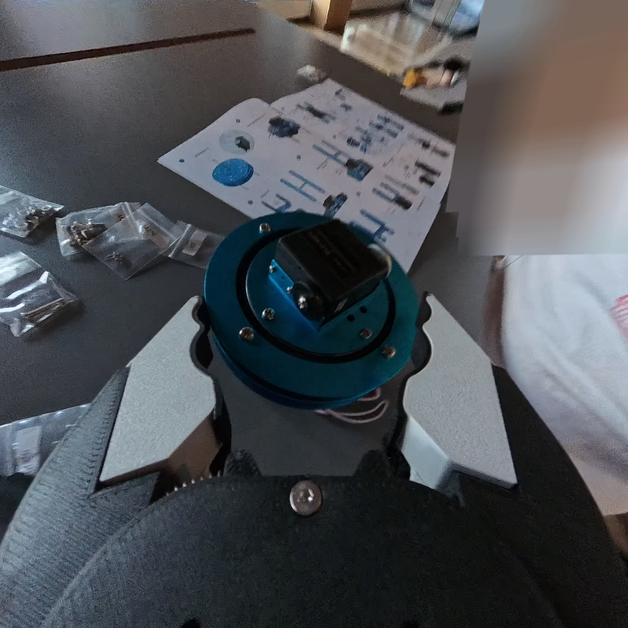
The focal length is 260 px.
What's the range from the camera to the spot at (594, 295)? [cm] Estimated at 22.2cm.
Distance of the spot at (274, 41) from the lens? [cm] 53.8cm from the camera.
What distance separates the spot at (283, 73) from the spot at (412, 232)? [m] ~0.401m
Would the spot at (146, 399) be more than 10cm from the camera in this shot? no
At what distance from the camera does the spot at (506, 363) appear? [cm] Maybe 26.9cm.
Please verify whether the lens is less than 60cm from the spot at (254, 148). yes
